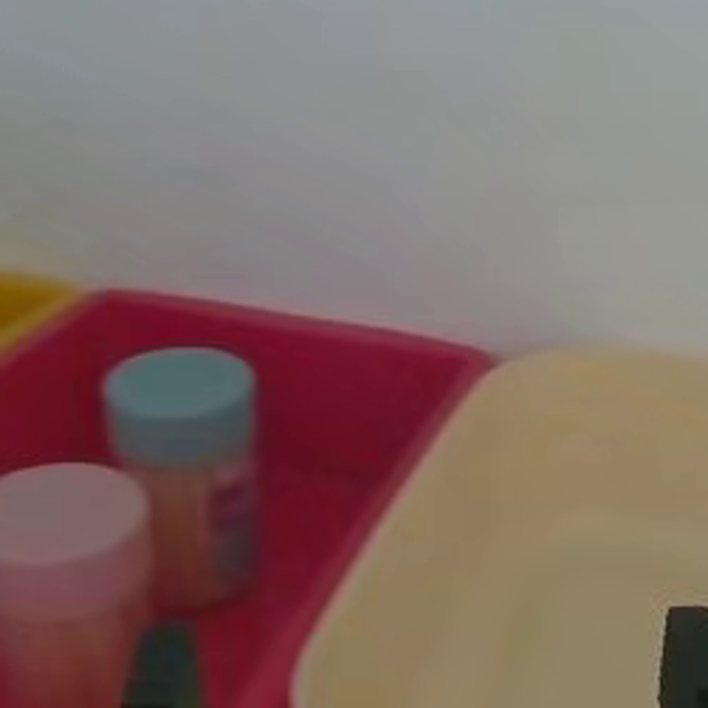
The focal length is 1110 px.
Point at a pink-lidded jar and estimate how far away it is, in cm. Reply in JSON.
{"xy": [55, 534], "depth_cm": 29.1}
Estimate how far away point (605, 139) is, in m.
0.385
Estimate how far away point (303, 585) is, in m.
0.394
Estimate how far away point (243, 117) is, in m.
0.438
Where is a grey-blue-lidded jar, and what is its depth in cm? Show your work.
Pixel: (181, 404)
Edges: (178, 348), (184, 607)
Size in the image = √((184 - 178)² + (607 - 348)²) = 259 px
Actual size ≈ 8.9 cm
Distance from the camera = focal length · actual size / size in the image = 1110 · 8.9 / 259 = 38.1 cm
